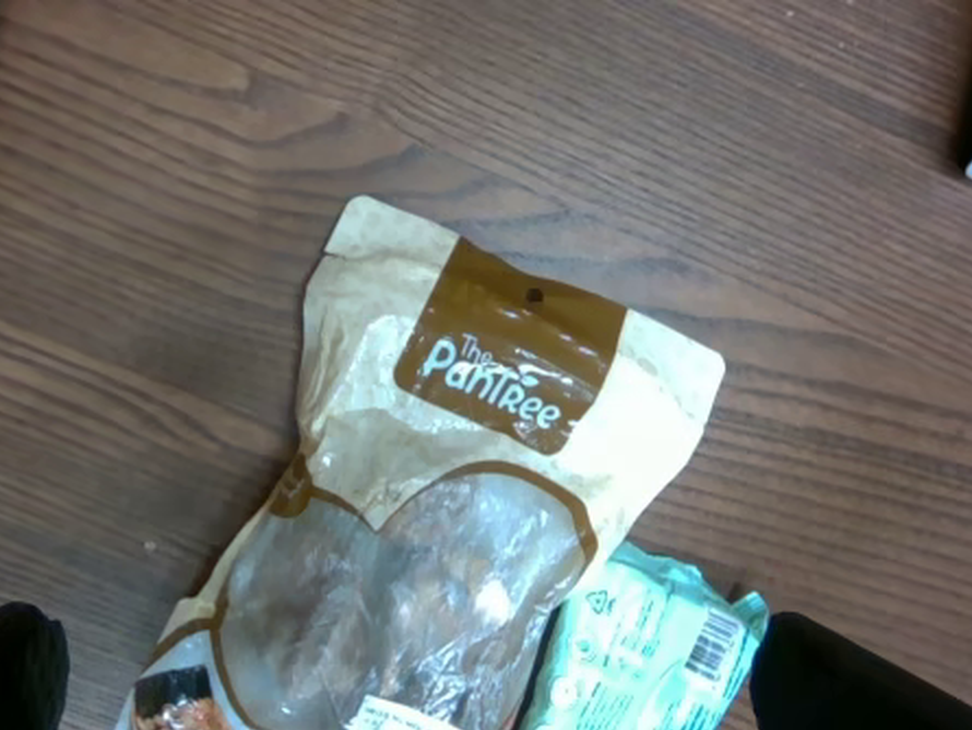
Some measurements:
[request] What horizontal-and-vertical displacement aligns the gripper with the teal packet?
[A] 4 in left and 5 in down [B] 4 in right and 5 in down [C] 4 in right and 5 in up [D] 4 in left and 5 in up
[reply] B
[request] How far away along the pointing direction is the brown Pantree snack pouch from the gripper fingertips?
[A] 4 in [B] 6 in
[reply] B
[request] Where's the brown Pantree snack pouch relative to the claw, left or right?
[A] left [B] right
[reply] B
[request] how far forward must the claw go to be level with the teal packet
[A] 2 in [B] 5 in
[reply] B
